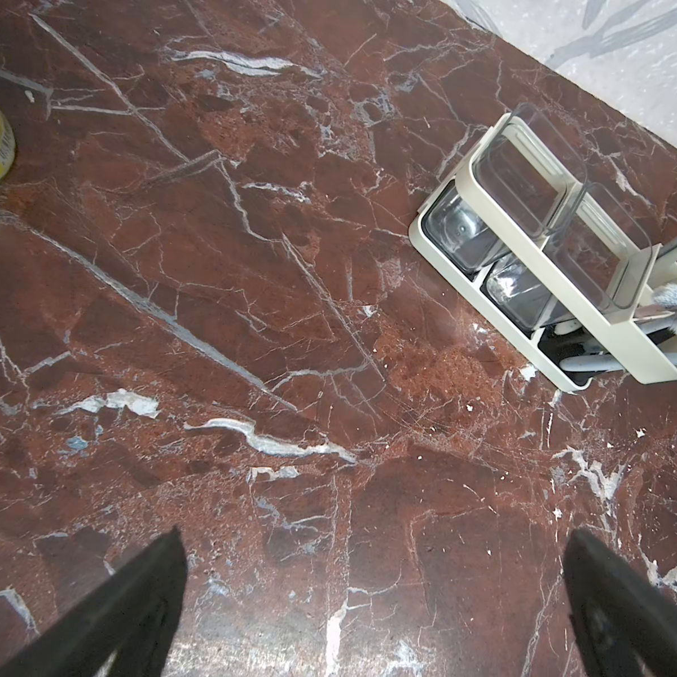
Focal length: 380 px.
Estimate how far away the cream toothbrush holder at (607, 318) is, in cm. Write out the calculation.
Actual span ≈ 22.6 cm
Edge pixels: (460, 161), (669, 380)
Span in the image = √((669 − 460)² + (380 − 161)²) = 303 px
Distance from the camera = focal length × actual span ÷ span in the image = 380 × 22.6 ÷ 303 = 28.3 cm
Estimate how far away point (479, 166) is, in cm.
27.1
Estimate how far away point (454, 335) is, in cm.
35.2
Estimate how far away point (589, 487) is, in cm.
37.5
